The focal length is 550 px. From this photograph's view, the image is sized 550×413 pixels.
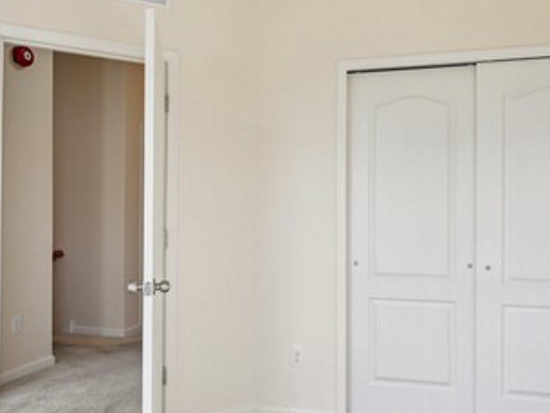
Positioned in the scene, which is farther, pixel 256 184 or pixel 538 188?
pixel 256 184

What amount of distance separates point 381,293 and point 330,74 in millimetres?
1302

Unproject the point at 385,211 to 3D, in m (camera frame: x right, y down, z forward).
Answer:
(0.64, 0.03, 3.14)

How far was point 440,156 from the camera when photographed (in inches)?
119

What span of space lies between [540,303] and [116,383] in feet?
9.55

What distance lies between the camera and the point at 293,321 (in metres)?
3.27

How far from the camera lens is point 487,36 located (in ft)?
9.48

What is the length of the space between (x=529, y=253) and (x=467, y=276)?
13.7 inches

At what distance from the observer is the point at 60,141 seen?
5.66m

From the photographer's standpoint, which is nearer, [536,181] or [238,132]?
[536,181]

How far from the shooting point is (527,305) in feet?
9.20

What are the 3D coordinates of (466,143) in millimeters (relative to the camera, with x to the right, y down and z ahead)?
(1065, -349, 2973)

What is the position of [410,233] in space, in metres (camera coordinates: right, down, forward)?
(0.78, 0.16, 3.08)

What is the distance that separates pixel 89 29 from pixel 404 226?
1958 mm

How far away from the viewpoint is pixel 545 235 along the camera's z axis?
9.11ft

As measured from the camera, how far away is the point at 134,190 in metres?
5.57

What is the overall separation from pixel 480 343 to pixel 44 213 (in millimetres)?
3336

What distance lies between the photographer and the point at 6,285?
13.8ft

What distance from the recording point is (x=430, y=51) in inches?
118

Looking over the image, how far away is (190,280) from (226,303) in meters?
0.27
